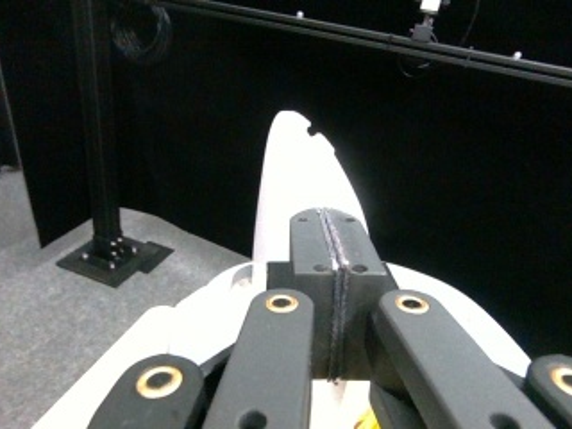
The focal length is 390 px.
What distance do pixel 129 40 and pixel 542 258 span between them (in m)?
1.458

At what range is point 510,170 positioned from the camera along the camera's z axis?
1.046m

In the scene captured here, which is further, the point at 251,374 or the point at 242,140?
the point at 242,140

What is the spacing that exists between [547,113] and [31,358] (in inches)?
65.32

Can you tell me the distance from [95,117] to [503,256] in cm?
139.3

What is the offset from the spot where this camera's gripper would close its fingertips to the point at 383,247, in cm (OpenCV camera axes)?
(31.3, 10.2, 117.2)

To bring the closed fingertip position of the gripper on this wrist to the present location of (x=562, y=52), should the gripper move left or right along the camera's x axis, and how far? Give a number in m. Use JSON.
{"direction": "right", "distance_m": 0.636}

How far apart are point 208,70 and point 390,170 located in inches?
26.43

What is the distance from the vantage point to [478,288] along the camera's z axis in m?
1.213

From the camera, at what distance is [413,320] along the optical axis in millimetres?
68

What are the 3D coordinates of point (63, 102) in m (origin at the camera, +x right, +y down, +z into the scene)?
(-0.760, -0.382, 1.322)

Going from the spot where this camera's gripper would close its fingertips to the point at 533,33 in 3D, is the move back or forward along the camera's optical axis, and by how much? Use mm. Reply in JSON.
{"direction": "forward", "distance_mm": 789}

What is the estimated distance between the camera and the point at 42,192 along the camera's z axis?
53.09 inches

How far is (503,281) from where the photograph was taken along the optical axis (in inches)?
46.18

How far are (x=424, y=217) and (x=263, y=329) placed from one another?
1.203 m

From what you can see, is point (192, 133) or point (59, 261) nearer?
point (192, 133)

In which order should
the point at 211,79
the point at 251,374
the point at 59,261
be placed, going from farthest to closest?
the point at 59,261
the point at 211,79
the point at 251,374

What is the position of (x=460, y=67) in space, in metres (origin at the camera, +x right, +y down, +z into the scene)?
(0.446, -0.377, 0.986)

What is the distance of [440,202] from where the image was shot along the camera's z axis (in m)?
1.153

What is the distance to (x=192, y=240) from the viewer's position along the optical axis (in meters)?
1.868

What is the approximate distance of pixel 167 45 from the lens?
127.0 centimetres

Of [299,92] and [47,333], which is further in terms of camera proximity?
[47,333]

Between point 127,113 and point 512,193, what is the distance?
4.373ft

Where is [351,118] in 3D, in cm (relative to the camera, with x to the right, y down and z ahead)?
(19.5, -28.5, 115.7)

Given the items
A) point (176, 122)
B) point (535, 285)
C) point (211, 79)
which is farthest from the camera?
point (176, 122)

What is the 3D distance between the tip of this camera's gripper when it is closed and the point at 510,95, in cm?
107.2

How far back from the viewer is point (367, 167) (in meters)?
1.196
